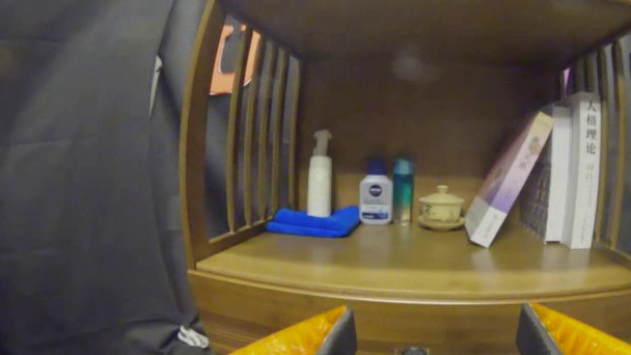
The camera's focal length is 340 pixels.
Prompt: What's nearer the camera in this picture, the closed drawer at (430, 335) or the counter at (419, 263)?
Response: the closed drawer

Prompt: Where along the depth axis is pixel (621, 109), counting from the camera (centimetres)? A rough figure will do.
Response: approximately 28 cm

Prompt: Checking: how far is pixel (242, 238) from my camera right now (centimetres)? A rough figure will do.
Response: approximately 50 cm

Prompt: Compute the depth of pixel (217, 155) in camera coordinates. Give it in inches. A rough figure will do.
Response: approximately 44 in

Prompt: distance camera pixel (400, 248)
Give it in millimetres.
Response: approximately 454 mm

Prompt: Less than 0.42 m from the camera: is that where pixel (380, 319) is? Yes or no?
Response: yes

